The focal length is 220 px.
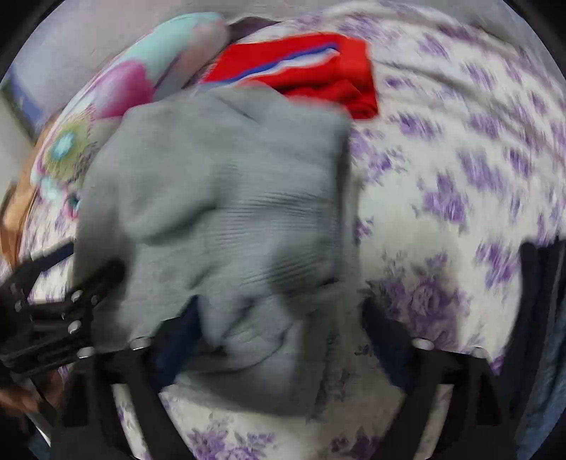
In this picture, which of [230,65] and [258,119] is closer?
[258,119]

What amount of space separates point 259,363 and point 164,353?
1.93 inches

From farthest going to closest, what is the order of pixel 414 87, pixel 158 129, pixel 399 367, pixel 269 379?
1. pixel 414 87
2. pixel 158 129
3. pixel 269 379
4. pixel 399 367

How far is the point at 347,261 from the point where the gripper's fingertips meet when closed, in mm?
48

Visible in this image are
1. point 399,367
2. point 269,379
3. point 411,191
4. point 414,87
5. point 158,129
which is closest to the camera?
point 399,367

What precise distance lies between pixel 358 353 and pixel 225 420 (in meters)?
0.102

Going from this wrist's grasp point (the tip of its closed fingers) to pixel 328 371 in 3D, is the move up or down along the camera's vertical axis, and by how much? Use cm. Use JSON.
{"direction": "down", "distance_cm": 4.3}

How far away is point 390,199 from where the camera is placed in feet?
0.501

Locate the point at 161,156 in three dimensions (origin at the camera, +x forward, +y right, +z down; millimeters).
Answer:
(117, -79, -54)

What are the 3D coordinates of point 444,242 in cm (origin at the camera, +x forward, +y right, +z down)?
(13.1, 12.0, 0.1)

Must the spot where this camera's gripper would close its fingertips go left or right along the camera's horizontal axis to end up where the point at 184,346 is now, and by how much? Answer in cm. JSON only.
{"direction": "left", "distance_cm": 4.4}

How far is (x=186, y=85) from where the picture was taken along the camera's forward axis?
27.8 centimetres

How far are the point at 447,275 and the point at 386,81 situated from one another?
239mm

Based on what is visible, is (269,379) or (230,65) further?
(230,65)

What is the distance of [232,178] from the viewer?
103mm

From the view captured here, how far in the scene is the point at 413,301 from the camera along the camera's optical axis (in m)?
0.121

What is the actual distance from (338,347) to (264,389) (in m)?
0.052

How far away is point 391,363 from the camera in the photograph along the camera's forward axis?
0.235ft

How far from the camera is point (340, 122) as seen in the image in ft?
0.323

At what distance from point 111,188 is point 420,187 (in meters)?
0.238

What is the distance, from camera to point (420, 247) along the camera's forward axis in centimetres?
13.3

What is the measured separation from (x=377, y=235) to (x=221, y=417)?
6.70 inches

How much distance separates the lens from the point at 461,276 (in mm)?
119

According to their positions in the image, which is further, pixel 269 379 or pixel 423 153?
pixel 423 153

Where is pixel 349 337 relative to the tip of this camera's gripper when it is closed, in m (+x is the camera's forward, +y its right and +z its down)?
(-0.009, 0.039, 0.023)

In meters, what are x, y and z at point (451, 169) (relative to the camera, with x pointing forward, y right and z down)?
(0.152, 0.157, -0.067)

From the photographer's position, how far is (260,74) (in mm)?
206
